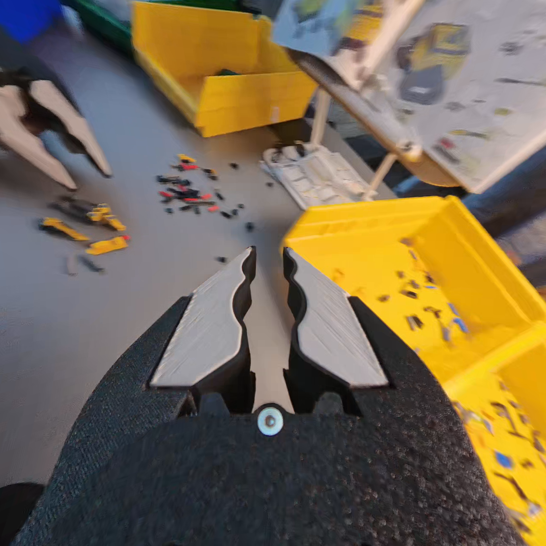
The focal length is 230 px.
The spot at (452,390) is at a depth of 0.205 m.
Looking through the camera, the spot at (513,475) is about 0.280 m away.
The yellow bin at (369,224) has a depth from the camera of 0.342 m.
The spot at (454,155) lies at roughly 0.248 m from the camera.
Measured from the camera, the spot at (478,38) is 0.224 m away.
